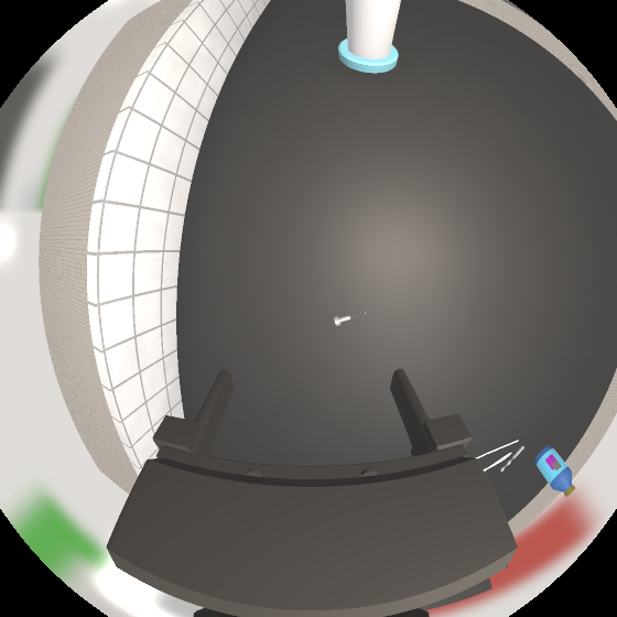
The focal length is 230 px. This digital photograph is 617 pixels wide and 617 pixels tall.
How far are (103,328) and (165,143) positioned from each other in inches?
9.11

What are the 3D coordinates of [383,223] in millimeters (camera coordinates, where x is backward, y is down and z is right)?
(-248, -101, 89)

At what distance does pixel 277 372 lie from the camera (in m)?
0.310

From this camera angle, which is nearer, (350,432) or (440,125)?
(440,125)

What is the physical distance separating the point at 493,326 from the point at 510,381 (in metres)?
0.120

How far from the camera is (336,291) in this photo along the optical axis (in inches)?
10.79

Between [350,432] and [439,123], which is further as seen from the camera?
[350,432]

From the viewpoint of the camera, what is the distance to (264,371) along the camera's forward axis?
0.313 meters

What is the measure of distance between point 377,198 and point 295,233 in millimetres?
108

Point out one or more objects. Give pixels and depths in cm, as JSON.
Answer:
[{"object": "bolt", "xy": [347, 317], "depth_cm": 27.0}]

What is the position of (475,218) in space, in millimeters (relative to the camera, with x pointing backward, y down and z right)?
(-226, -117, 217)

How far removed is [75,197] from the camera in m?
1.227

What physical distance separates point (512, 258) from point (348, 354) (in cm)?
27.6

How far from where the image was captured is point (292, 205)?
0.259 metres

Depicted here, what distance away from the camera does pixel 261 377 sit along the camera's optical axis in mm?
316

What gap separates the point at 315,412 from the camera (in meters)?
0.316

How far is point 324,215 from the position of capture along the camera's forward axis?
0.257 m
